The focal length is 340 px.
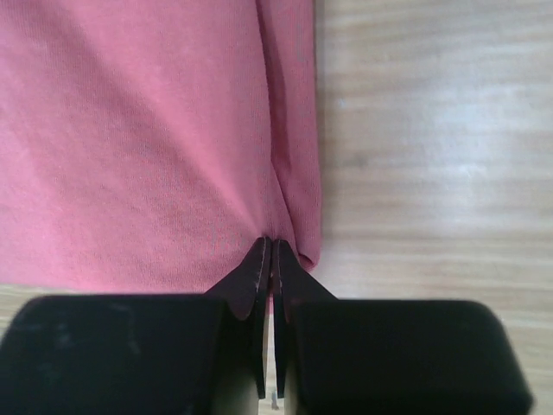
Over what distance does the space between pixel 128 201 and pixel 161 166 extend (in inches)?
1.06

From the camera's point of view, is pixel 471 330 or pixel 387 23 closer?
pixel 471 330

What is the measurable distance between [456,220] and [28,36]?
0.190m

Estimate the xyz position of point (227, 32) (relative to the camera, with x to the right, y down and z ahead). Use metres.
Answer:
(-0.018, -0.062, 0.120)

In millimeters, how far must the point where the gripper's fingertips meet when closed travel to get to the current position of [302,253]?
14

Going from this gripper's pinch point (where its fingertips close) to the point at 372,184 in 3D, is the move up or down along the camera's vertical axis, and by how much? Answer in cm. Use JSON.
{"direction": "up", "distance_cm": 2.7}

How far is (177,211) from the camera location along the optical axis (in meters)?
0.156

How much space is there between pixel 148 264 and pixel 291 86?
0.112m

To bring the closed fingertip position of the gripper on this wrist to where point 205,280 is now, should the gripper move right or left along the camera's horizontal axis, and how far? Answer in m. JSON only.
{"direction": "left", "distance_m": 0.033}

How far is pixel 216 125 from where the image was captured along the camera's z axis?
0.443 ft

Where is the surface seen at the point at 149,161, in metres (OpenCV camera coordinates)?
(-0.057, -0.020, 0.150)

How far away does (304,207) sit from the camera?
14.4cm

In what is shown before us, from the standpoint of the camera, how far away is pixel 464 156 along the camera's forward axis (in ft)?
0.418

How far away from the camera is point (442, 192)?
0.135m

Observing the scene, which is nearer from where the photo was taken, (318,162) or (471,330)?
(471,330)

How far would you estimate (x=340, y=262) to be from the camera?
160mm

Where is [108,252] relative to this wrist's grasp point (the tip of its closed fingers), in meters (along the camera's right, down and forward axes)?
(-0.085, 0.005, 0.024)

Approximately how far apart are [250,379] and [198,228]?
0.328 ft

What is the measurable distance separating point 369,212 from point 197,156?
7.8 cm

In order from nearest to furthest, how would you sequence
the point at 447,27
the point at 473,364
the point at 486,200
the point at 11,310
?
the point at 473,364, the point at 447,27, the point at 486,200, the point at 11,310

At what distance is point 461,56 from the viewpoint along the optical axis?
0.114m

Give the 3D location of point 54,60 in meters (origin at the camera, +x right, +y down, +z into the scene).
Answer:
(-0.092, -0.061, 0.139)

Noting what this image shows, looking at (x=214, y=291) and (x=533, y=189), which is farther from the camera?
(x=533, y=189)

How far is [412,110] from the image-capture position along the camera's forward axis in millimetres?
125

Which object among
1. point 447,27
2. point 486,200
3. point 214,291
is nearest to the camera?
point 214,291

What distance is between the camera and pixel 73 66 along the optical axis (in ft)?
0.456

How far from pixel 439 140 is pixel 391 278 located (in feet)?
0.218
